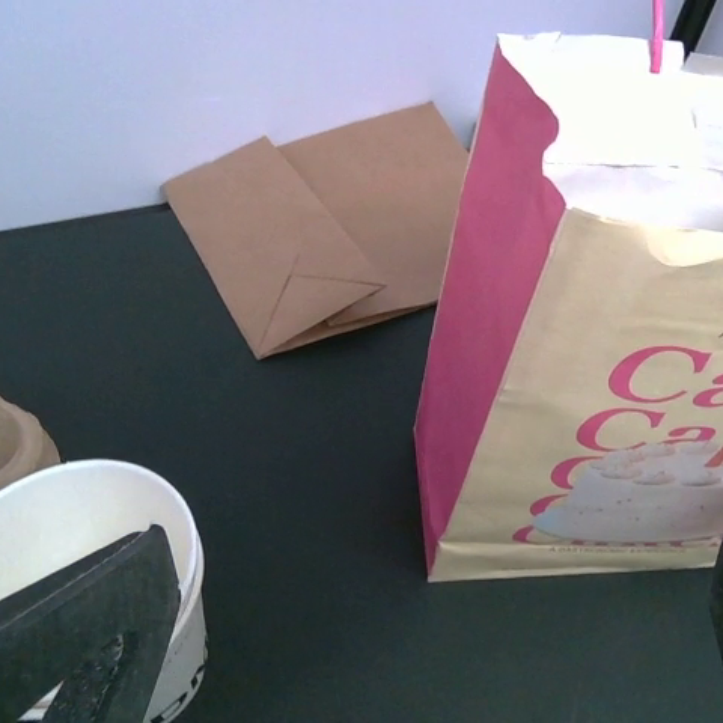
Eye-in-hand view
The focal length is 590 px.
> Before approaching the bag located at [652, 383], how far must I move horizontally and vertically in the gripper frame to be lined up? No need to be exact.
7 centimeters to the right; 2 centimeters down
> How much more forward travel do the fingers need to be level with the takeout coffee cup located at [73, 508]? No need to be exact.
approximately 12 centimeters
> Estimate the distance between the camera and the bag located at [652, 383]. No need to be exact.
approximately 20 centimeters
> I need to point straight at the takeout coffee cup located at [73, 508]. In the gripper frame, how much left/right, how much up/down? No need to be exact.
16 centimeters to the left; 9 centimeters down
